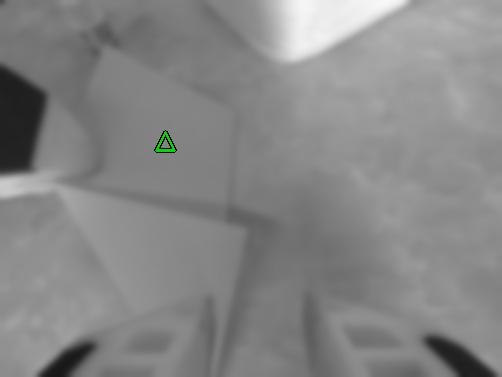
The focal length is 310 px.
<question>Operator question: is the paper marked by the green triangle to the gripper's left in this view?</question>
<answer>Yep.</answer>
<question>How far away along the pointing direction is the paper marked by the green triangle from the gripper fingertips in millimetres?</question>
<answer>118 millimeters.</answer>
